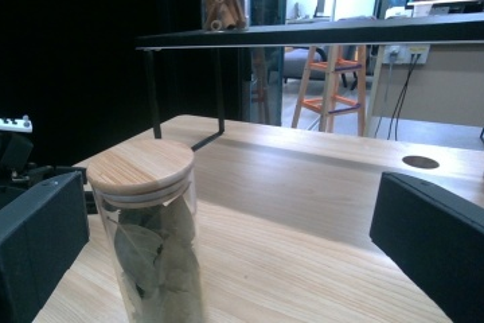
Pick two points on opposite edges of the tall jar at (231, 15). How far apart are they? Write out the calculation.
Actual size ≈ 6.0 cm
Edges: (203, 15), (249, 15)
Size in pixels = 249 − 203 = 46 px
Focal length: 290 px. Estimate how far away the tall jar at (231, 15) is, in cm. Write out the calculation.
Distance = focal length × actual size / size in pixels = 290 × 6.0 / 46 = 37.8 cm
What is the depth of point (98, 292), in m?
0.276
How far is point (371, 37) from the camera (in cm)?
26.2
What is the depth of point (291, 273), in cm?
27.2
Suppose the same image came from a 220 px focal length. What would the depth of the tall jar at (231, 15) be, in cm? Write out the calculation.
Distance = focal length × actual size / size in pixels = 220 × 6.0 / 46 = 28.7 cm
